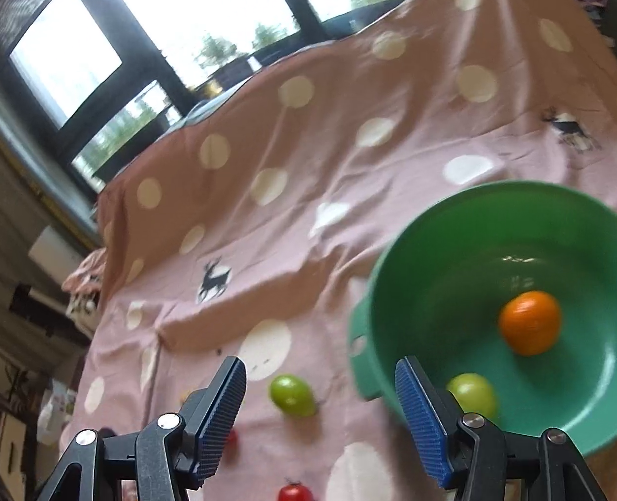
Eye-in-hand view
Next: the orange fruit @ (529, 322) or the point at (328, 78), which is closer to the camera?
the orange fruit @ (529, 322)
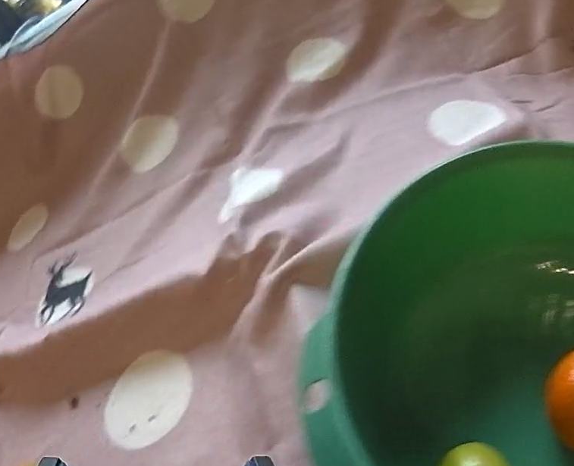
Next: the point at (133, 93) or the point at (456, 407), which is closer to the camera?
the point at (456, 407)
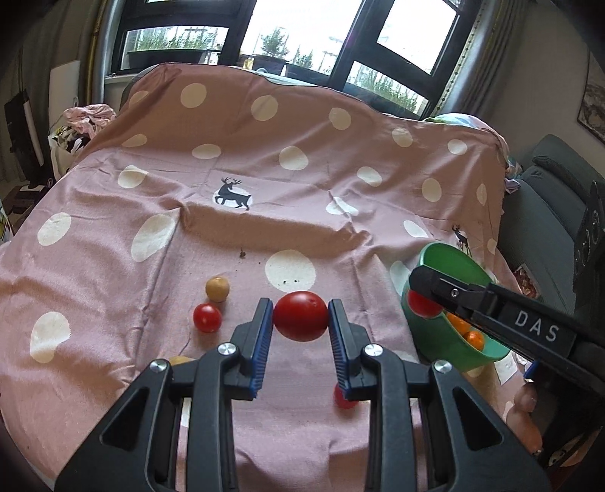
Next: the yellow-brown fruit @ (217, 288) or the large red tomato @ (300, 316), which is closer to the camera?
the large red tomato
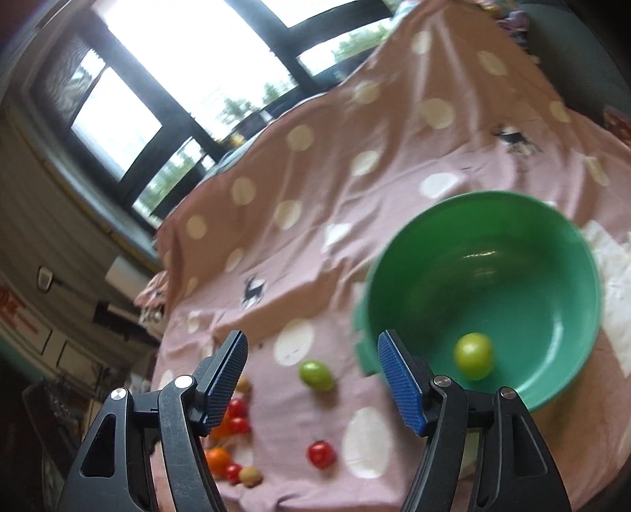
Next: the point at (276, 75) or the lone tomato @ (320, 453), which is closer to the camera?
the lone tomato @ (320, 453)
